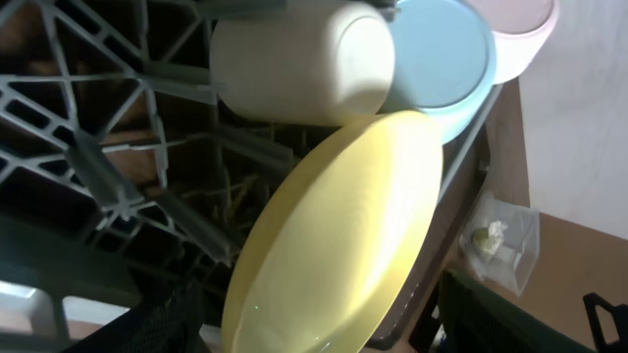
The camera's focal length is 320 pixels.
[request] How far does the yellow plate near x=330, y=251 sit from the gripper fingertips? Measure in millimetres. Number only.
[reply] 92
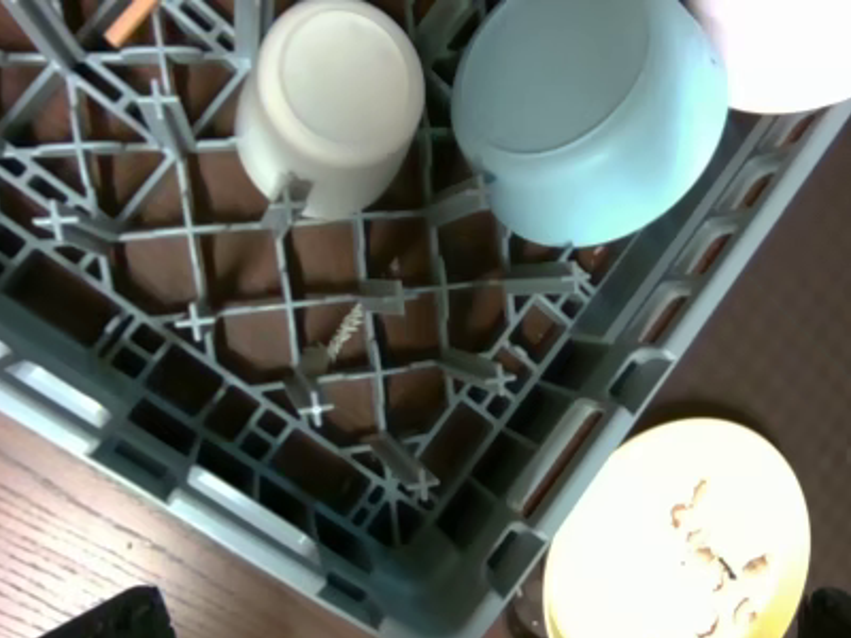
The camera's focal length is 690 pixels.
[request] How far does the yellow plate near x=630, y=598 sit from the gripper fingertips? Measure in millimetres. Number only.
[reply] 353
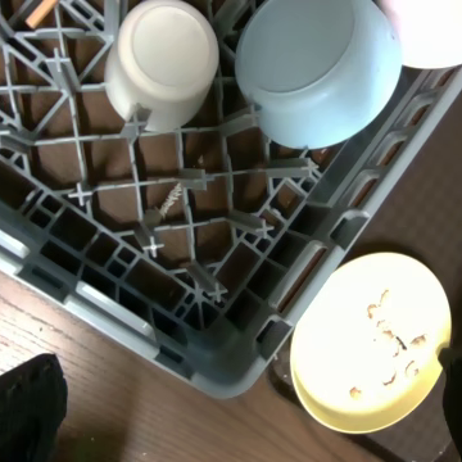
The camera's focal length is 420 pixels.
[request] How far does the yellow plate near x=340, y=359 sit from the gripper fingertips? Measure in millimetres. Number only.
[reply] 350
